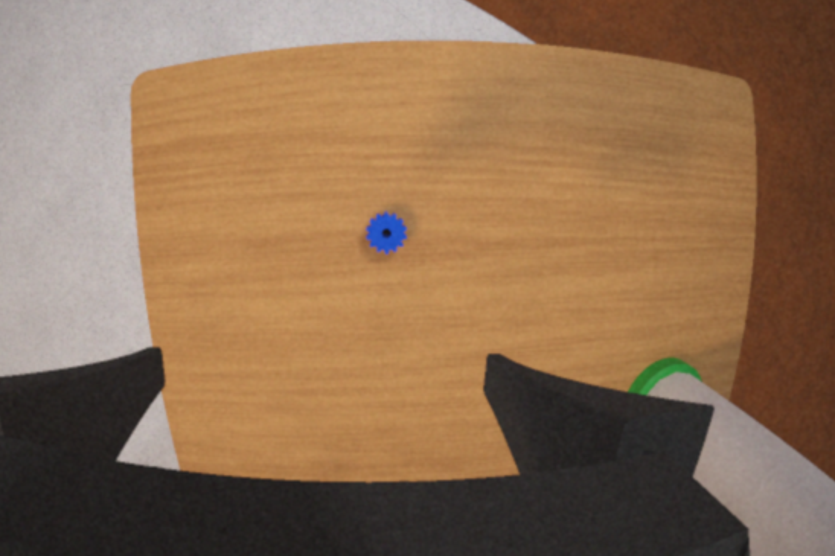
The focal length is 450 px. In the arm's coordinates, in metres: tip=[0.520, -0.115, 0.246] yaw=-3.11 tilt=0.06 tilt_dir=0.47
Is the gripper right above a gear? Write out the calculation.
Gear: pixel (392, 238)
Spot straight below the gripper: (356, 262)
Error right in the image: about 0.028 m
Error up in the image: about 0.021 m
Image right, in the arm's axes = (cos(yaw), sin(yaw)) = (cos(-3.11), sin(-3.11)) = (-1.000, -0.032)
Image up, in the arm's axes = (-sin(yaw), cos(yaw)) = (0.032, -1.000)
Move = error right * image right + error up * image up = 0.028 * (-1.000, -0.032) + 0.021 * (0.032, -1.000) = (-0.027, -0.022) m
Goal = tip + move = (0.520, -0.115) + (-0.027, -0.022) = (0.493, -0.137) m
Length of the move = sqrt((-0.027)^2 + (-0.022)^2) = 0.035 m
Lined up (within 0.02 m)? 0.035 >= 0.02, so no
